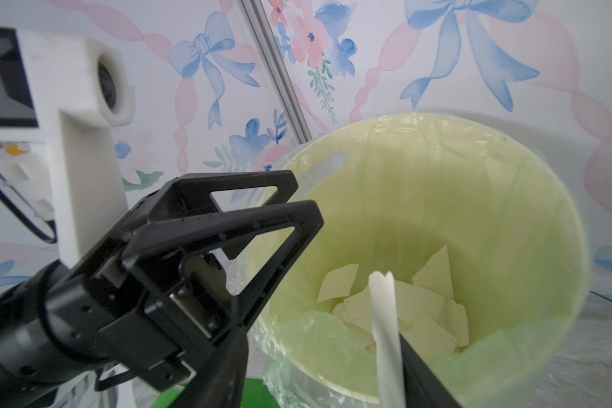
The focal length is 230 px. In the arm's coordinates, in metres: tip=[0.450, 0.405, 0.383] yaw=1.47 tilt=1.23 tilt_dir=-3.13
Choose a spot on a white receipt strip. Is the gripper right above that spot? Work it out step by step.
White receipt strip: pixel (386, 323)
Spot straight below the gripper: (353, 373)
Gap right in the picture ≈ 0.027 m
Gap up in the picture ≈ 0.002 m
Picture right, in the arm's axes = (cos(yaw), sin(yaw)) = (cos(1.47), sin(1.47)) = (0.101, 0.995)
Picture up, in the arm's axes = (-sin(yaw), cos(yaw)) = (-0.995, 0.101)
Move = gap right × picture right + gap up × picture up = 0.027 × (0.101, 0.995) + 0.002 × (-0.995, 0.101) = (0.001, 0.027) m
Goal = tip + move = (0.450, 0.405) + (0.001, 0.027) = (0.451, 0.432) m
Length of the move = √(0.001² + 0.027²) = 0.027 m
Lined up (within 0.02 m)? 0.027 ≥ 0.02, so no
